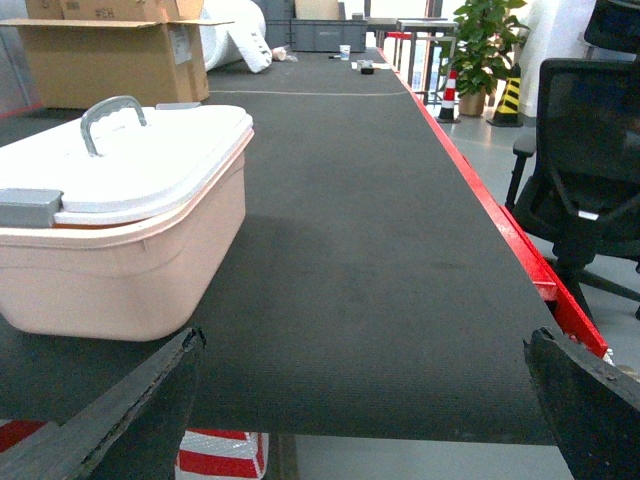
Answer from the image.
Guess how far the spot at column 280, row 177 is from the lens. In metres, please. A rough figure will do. 0.79
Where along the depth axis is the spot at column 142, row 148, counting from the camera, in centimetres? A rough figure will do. 41
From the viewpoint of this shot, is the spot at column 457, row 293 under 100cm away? yes
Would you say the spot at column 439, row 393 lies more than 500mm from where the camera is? no
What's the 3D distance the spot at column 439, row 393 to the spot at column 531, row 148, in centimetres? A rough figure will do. 150
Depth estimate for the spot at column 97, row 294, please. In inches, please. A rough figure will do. 14
